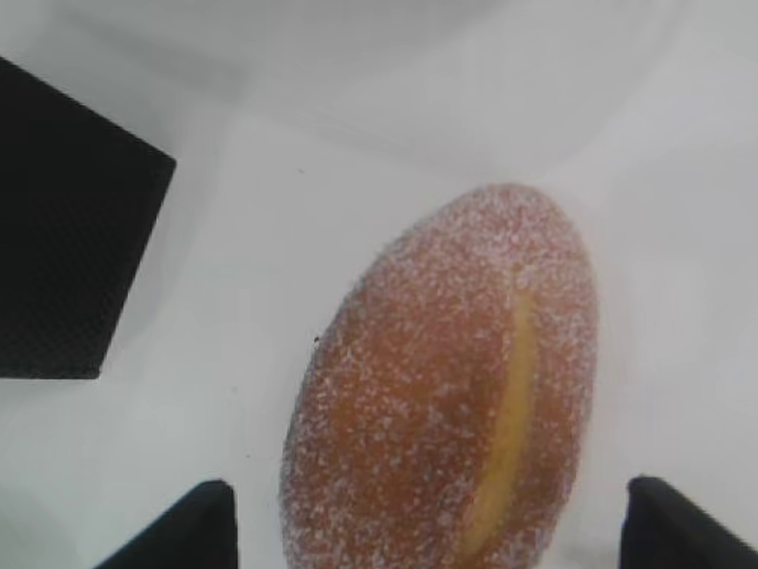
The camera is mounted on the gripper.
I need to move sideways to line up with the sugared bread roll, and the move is 0.1 centimeters to the right.
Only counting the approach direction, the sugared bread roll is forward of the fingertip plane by 2.2 centimeters.
